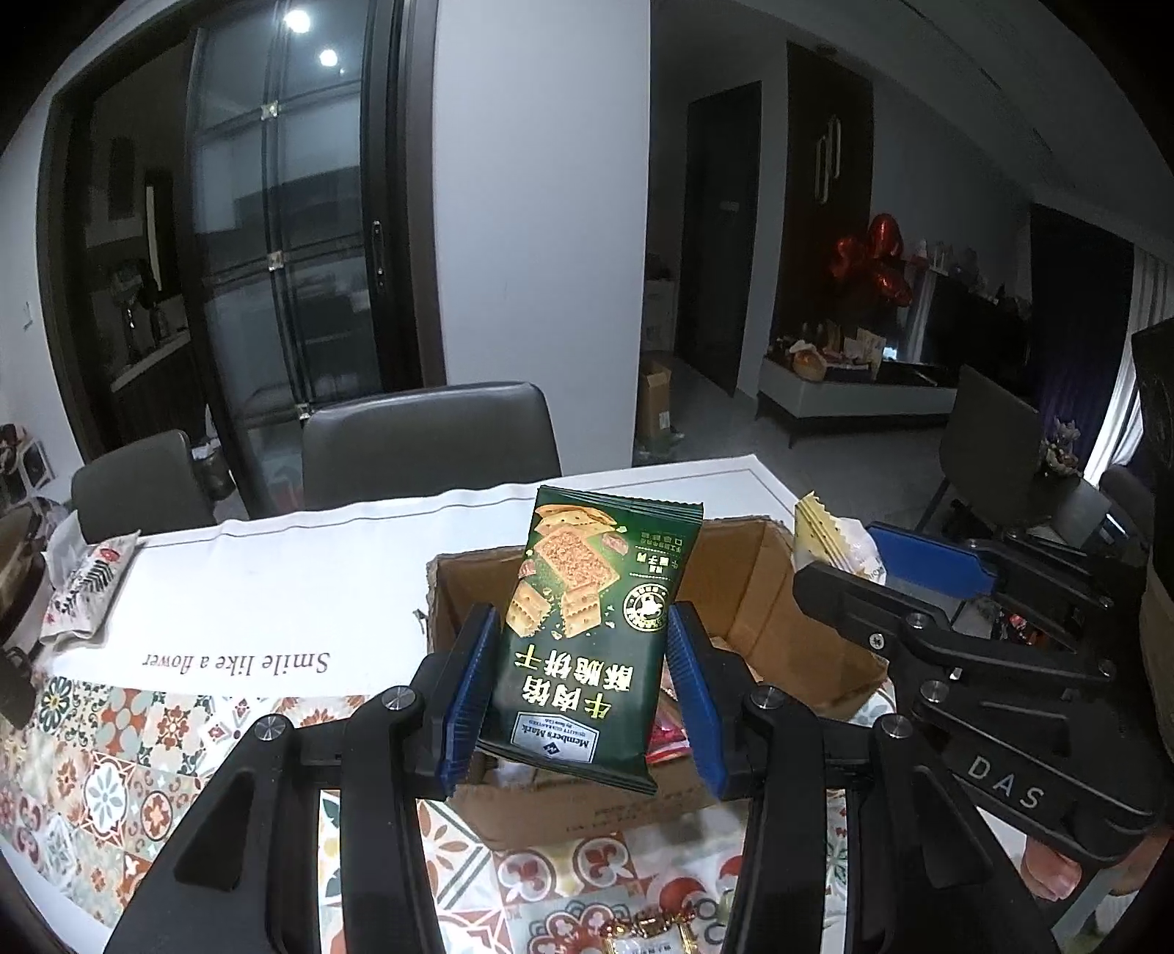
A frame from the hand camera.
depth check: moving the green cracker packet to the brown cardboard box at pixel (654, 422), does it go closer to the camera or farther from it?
Farther

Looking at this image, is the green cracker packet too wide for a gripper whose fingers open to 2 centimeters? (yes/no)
Yes

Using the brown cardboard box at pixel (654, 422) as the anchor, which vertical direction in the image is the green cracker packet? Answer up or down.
Down

